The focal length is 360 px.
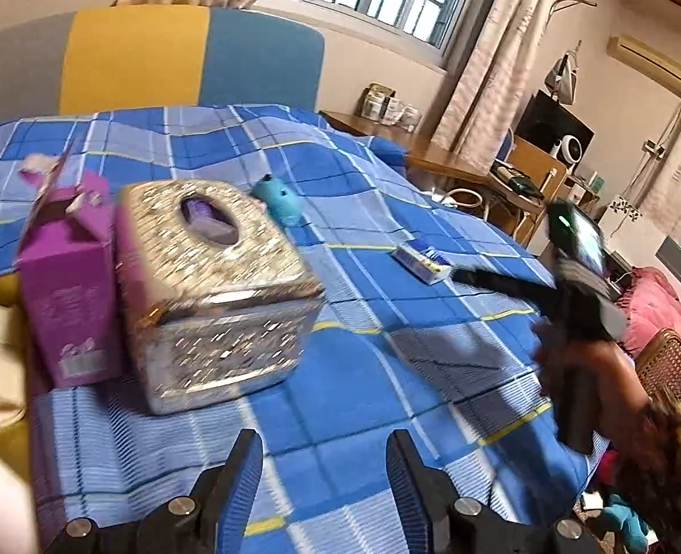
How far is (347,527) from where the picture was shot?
0.609ft

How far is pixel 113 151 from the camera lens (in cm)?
52.0

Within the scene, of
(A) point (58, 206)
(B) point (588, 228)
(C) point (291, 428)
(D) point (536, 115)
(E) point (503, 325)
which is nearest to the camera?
(A) point (58, 206)

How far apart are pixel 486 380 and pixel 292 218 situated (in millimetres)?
306

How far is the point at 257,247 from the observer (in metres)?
0.229

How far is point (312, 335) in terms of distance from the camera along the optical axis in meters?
0.320

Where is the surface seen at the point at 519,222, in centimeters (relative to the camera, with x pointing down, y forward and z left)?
(-38.7, 206.5, -114.0)

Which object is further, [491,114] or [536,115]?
[536,115]

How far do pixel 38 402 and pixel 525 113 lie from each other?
276.1 centimetres

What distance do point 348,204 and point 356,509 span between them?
50.3cm

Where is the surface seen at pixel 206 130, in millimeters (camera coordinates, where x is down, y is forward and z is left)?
(-349, 730, 297)

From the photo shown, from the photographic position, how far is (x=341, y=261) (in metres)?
0.460

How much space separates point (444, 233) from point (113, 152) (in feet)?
2.054

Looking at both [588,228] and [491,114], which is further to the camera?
[491,114]

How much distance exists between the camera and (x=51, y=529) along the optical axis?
116 mm

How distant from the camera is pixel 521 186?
169.0 centimetres

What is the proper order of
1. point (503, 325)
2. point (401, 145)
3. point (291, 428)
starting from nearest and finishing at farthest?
point (291, 428)
point (503, 325)
point (401, 145)

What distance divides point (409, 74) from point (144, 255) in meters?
1.685

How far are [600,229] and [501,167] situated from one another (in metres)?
1.671

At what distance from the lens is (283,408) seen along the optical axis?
0.252 m

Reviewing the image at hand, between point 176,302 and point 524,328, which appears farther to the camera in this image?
point 524,328

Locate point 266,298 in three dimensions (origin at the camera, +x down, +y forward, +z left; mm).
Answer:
(12, 203, 43)

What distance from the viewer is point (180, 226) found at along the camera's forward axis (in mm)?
217
